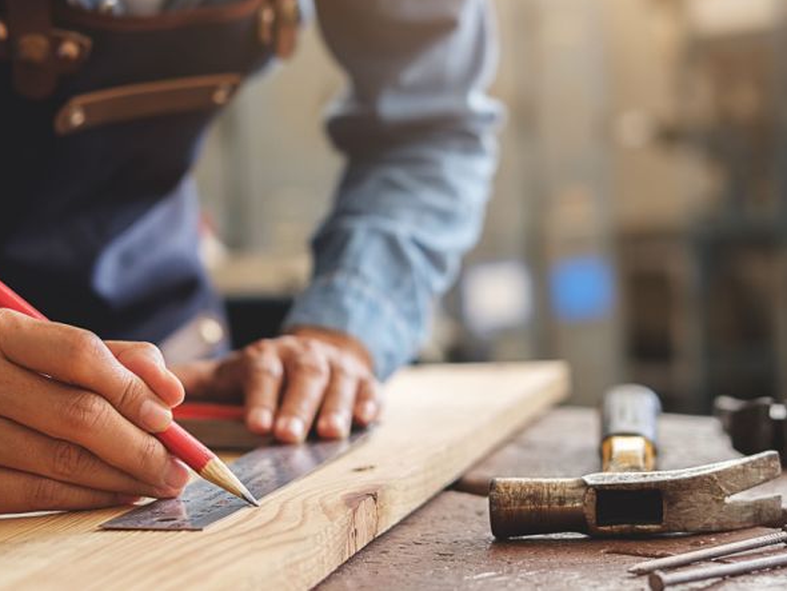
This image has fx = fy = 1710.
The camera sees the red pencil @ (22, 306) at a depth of 69.7 centimetres.
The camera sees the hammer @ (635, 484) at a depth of 66.7 centimetres.
